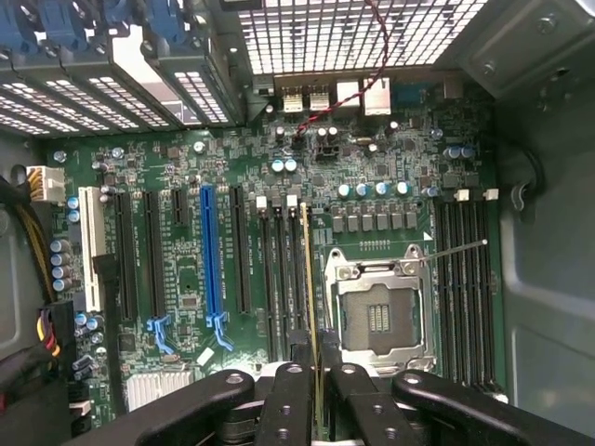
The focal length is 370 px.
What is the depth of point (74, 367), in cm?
25.3
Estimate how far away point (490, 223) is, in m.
0.26
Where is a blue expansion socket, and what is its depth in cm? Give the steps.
Location: (211, 257)
Edges: (202, 185), (220, 345)
Span in the image = √((220 − 202)² + (345 − 185)²) = 161 px
True span ≈ 11.1 cm
Distance = focal length × true span ÷ span in the image = 370 × 11.1 ÷ 161 = 25.5 cm
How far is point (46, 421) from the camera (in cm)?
22.2
